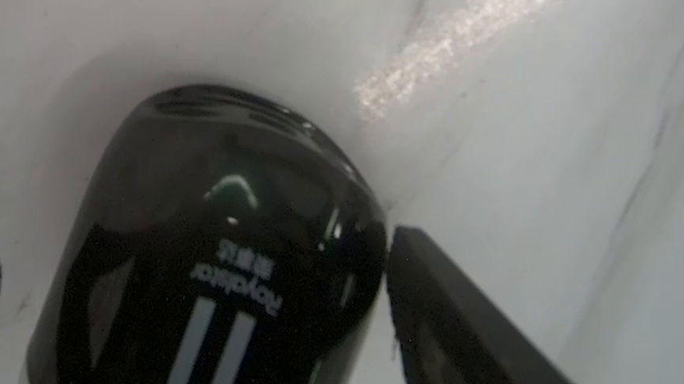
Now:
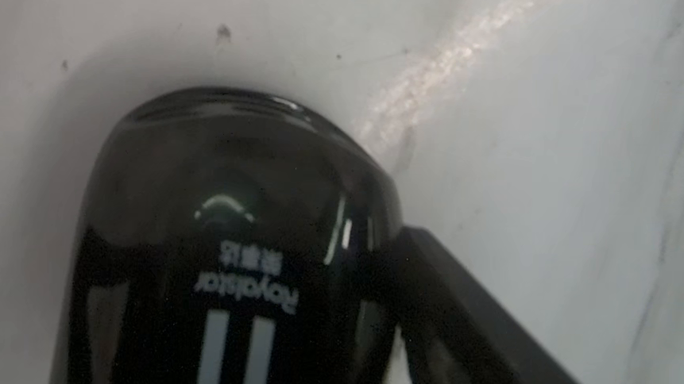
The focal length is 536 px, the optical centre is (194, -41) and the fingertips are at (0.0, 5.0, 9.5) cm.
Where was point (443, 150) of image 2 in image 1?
[452, 20]
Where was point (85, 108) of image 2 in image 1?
out of view
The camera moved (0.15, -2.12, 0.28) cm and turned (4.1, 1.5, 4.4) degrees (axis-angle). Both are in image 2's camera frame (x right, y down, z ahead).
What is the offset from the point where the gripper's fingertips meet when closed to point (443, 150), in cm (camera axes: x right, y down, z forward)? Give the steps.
Same point in image 1: (452, 20)
Lens distortion: small
Without the rotation = (452, 20) rotated by (-4.1, -1.5, -4.4) degrees = (443, 39)
Shift in y = 39 − 150 = -111 px
Pixels from centre = 39 − (-41) = 80 px
Depth = (focal length × move down − pixels from centre × move ahead) ÷ shift = (536 × (-2.12) − 80 × 0.28) ÷ (-111) = (-1136.32 − 22.4) ÷ (-111) = -1158.72 ÷ (-111) = 10.4 cm
Right of the camera ≈ 4.9 cm
Down from the camera ≈ 3.5 cm
Offset = (right, down, depth) − fingertips = (4.9, 3.5, 10.4) − (0.0, 5.0, 9.5) = (4.9, -1.5, 0.9) cm
Between the fingers? no
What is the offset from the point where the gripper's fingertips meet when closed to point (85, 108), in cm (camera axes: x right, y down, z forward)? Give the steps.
Same point in image 1: out of view, so can't triangulate
Depth ≈ 11.0 cm
Right of the camera ≈ -2.2 cm
Down from the camera ≈ 2.9 cm
Offset = (right, down, depth) − fingertips = (-2.2, 2.9, 11.0) − (0.0, 5.0, 9.5) = (-2.2, -2.1, 1.5) cm
Between the fingers? no
